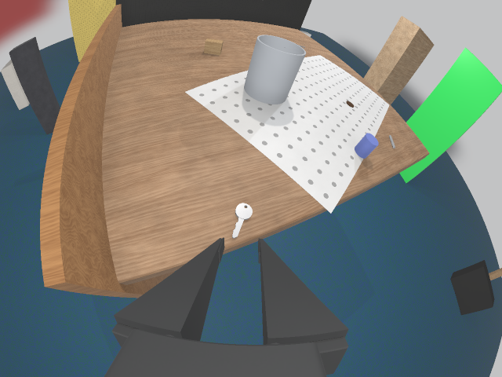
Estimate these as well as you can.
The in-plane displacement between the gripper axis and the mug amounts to 4.3 centimeters to the right and 21.6 centimeters up.
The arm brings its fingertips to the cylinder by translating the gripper 22.1 centimeters to the right, 9.1 centimeters up and 19.2 centimeters forward.
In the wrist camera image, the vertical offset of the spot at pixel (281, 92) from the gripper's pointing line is 18.6 centimeters up.
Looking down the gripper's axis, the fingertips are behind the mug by 18.4 centimeters.
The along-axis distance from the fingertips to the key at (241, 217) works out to 7.3 centimeters.
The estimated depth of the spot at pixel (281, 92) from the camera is 34.9 centimeters.
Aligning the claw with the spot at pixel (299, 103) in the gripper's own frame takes 10.6 centimeters to the right and 17.8 centimeters up.
